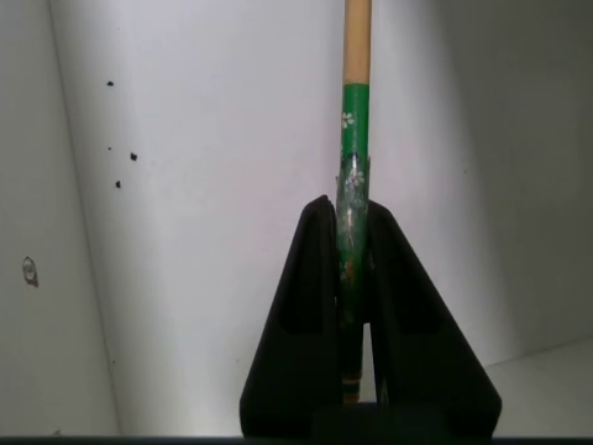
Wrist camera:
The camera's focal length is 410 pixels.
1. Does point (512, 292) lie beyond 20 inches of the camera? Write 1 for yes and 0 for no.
0
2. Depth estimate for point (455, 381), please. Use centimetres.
6.8 centimetres
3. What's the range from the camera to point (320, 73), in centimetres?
22.7 centimetres
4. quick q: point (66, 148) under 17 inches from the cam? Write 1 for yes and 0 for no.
1
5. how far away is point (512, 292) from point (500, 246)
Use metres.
0.027 metres
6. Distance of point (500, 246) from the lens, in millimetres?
224 millimetres
